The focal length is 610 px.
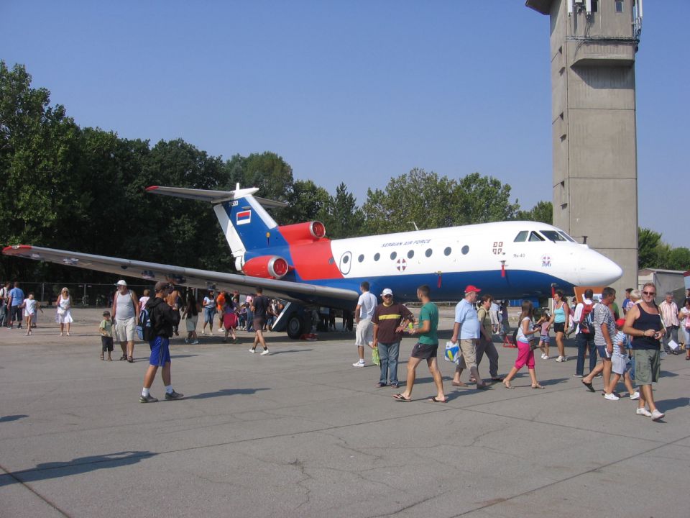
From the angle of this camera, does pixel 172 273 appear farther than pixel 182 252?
No

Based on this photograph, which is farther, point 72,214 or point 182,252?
point 182,252

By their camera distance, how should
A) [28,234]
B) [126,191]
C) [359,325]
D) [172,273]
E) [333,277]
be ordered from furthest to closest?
[126,191] → [28,234] → [333,277] → [172,273] → [359,325]

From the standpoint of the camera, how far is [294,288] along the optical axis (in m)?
20.2

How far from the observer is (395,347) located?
10.5 meters

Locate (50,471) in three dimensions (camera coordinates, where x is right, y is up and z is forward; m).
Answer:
(-2.69, -1.94, 5.57)

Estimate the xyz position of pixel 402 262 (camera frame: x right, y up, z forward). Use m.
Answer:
(1.92, -0.13, 20.19)

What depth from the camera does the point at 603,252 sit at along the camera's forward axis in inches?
1410

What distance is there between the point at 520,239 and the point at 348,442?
475 inches

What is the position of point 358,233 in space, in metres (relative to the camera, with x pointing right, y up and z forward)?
(1.58, 3.03, 72.50)

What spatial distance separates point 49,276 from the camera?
1806 inches

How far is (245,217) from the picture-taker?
26.7m

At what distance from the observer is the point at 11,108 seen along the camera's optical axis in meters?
39.5

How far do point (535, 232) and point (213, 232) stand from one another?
39505 mm

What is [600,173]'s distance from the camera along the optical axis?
118 ft

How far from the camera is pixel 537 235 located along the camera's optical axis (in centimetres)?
1725

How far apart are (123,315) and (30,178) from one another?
29780 mm

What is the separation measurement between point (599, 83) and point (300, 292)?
25386mm

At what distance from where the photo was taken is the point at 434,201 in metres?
69.8

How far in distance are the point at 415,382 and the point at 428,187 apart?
60.1 m

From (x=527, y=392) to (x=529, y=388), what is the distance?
49 centimetres

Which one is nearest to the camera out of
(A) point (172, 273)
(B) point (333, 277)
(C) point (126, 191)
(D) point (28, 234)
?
(A) point (172, 273)
